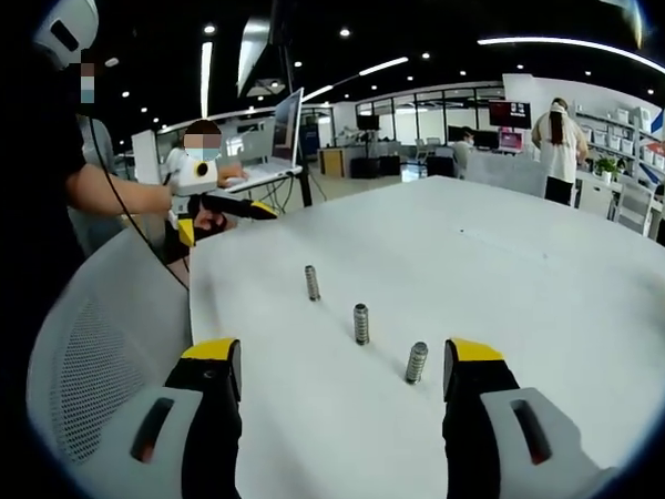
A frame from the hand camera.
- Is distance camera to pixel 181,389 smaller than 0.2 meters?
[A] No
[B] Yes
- B
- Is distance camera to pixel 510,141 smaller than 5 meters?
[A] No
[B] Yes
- B
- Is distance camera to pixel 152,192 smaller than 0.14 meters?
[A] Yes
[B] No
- B
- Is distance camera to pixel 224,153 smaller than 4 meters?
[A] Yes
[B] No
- B
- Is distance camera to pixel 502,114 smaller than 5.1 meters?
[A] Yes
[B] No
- A
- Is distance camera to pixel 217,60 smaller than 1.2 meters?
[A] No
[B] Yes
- A
